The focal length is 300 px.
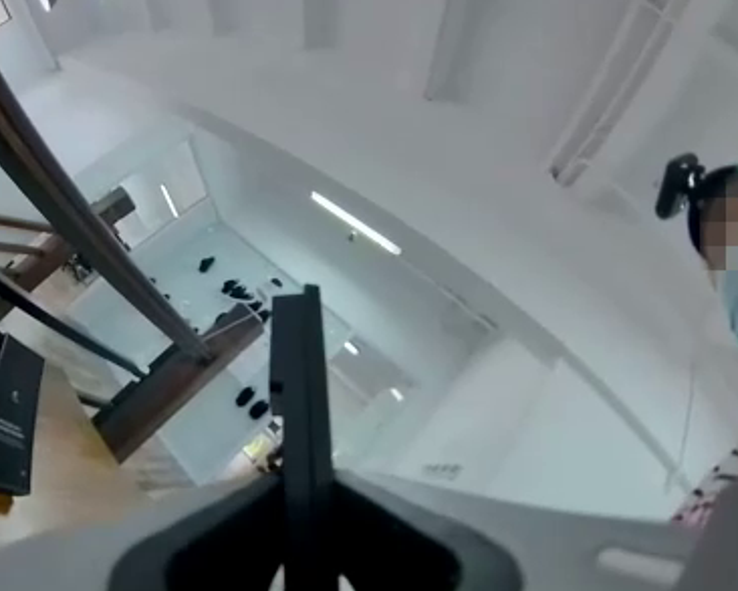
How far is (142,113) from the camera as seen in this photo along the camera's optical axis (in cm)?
263.7

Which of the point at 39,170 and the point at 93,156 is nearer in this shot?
the point at 39,170

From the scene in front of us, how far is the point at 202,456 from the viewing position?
2.79 metres

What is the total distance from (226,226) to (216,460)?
3.34 meters

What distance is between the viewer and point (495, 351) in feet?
10.48

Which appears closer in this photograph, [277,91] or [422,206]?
[422,206]

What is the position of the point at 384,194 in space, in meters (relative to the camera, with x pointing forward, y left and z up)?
(1.998, -0.110, 0.660)

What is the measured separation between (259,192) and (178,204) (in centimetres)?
123.7

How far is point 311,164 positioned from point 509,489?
2.29 m

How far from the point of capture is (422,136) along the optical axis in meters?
2.43

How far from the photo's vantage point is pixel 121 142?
2440 millimetres

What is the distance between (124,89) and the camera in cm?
276.4

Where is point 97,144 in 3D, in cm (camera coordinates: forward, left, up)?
(235.4, 283.5, 177.8)

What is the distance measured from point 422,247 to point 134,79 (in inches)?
153.13

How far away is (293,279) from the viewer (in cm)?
398.5

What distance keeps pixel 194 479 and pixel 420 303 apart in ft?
11.53

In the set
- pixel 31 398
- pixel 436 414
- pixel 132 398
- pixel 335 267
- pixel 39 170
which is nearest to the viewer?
pixel 31 398

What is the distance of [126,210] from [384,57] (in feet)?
9.82

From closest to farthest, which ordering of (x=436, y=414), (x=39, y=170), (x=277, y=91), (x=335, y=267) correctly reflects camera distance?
1. (x=39, y=170)
2. (x=277, y=91)
3. (x=436, y=414)
4. (x=335, y=267)

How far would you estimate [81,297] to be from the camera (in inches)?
112.35

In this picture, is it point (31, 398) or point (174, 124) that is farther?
point (174, 124)

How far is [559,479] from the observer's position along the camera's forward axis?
135.5 centimetres

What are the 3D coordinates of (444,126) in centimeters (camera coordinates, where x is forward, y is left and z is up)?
(257.1, -69.9, 147.5)
